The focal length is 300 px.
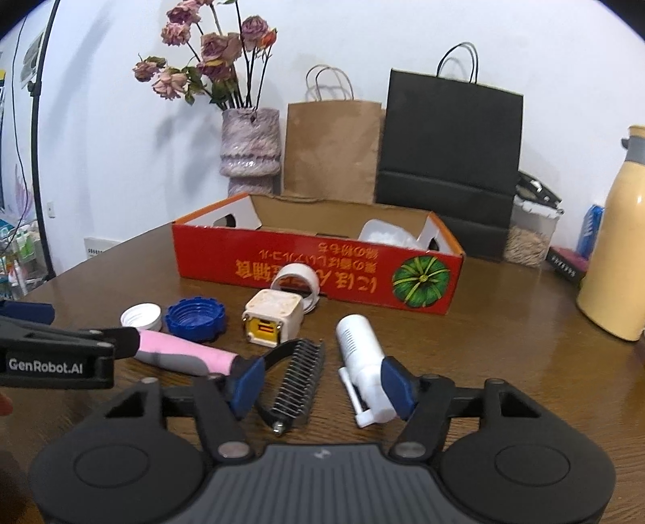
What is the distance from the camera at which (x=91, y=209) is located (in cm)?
91.7

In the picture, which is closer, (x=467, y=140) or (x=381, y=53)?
(x=467, y=140)

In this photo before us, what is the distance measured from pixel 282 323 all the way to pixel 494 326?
23.4 centimetres

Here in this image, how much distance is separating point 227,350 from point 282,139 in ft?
1.804

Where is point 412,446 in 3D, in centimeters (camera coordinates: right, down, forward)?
(1.9, 3.4, 5.8)

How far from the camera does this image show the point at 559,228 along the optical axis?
1.731 ft

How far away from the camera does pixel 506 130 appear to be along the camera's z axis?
39.9 centimetres

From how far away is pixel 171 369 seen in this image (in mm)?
198

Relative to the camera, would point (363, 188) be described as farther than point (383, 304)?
Yes

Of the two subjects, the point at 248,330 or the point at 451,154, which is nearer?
the point at 248,330

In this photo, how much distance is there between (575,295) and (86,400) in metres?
0.674

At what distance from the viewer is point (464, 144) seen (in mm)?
440

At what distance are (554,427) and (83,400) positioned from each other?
268mm

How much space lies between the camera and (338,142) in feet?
1.781

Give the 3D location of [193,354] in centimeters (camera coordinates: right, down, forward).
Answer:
(-9.3, 4.5, 19.7)

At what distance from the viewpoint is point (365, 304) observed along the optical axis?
322 millimetres

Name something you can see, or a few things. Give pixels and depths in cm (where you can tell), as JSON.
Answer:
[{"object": "pink-handled brush", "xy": [226, 359], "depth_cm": 19.7}, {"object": "white tape ring", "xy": [296, 284]}, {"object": "white spray bottle", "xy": [361, 355], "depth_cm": 20.6}, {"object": "cream cube charger", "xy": [272, 317], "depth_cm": 23.2}]

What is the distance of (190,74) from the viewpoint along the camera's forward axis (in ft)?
1.598
